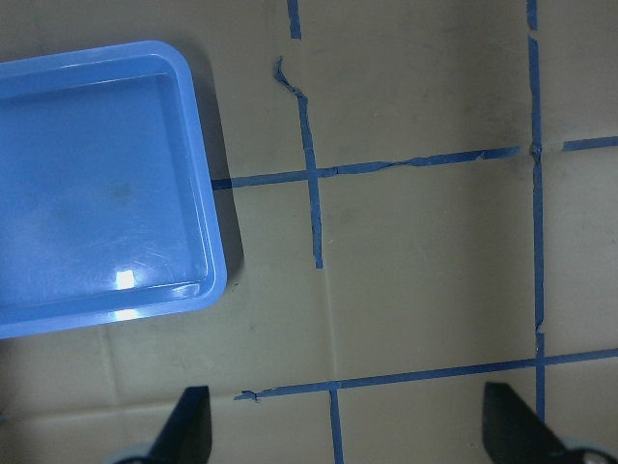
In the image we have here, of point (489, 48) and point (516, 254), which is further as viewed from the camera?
point (516, 254)

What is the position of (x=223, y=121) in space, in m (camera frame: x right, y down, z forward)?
(-0.090, -0.113, 0.460)

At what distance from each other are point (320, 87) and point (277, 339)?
0.901ft

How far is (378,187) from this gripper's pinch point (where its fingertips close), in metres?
0.337

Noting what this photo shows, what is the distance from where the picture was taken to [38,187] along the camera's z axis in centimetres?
46.6

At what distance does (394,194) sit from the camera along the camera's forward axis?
0.477 meters

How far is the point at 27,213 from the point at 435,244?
1.423ft

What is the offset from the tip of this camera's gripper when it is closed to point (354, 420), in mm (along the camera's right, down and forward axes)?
(39, 160, 360)

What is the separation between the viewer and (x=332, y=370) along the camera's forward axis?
509 mm

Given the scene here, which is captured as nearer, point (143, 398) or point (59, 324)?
point (59, 324)

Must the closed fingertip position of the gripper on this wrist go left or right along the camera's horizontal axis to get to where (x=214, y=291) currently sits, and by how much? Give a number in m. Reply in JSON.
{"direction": "left", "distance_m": 0.110}

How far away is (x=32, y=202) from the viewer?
1.537ft

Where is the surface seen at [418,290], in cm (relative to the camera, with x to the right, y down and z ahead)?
(11.9, 6.4, 49.6)

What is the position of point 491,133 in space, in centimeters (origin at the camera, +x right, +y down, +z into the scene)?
(18.8, -10.2, 46.9)

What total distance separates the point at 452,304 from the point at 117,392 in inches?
15.34

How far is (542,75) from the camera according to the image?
0.460 meters

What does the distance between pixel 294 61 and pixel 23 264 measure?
1.173 feet

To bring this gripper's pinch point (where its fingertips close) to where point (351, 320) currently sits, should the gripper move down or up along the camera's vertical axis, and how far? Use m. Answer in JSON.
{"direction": "down", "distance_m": 0.041}

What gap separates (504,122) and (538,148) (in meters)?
0.046

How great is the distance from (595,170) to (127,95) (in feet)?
1.622

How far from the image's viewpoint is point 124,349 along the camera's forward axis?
0.499 metres

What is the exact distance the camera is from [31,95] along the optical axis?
450mm

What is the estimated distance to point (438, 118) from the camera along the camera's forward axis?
46.5cm

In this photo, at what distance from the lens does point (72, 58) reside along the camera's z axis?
41.5 cm

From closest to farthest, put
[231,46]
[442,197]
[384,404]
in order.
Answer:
[231,46] < [442,197] < [384,404]

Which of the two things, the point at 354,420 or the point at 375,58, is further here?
the point at 354,420

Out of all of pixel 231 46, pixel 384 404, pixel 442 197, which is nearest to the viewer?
pixel 231 46
